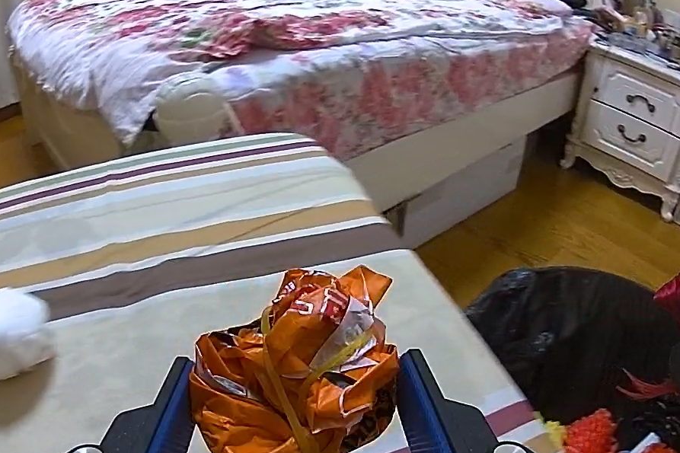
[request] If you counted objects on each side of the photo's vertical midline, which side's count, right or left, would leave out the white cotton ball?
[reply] right
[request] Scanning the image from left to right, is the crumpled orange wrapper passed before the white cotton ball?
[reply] no
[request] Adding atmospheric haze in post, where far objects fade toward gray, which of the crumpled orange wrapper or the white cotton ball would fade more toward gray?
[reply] the white cotton ball
